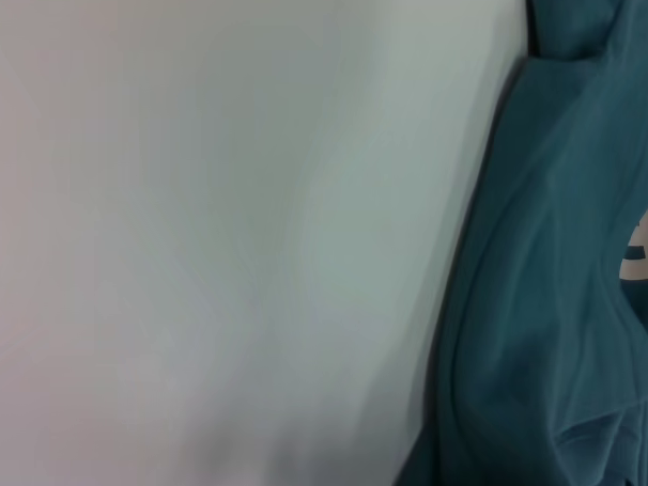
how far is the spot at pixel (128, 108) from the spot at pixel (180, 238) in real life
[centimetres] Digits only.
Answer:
2.6
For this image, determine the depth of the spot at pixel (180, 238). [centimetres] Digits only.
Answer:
12.2
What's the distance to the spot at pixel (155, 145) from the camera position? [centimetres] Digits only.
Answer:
11.6
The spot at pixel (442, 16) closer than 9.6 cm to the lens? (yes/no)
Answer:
No.
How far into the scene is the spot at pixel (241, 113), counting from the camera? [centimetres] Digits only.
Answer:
13.2
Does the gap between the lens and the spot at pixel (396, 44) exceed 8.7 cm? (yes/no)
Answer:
Yes.
